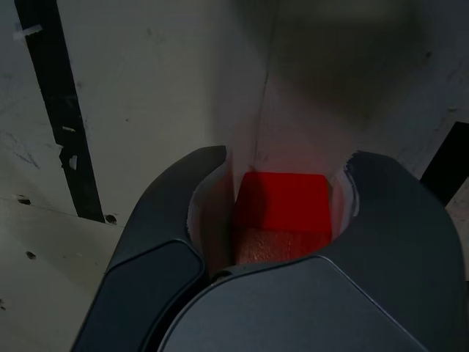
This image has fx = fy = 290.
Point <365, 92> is 0 centimeters above the table.
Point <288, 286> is 9 centimeters above the table.
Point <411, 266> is 8 centimeters above the table.
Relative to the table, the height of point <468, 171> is 0 centimeters.
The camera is 12 centimeters above the table.
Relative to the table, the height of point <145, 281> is 9 centimeters.
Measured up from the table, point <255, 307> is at 9 centimeters.
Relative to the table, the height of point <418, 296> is 8 centimeters.
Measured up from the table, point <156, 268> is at 8 centimeters.
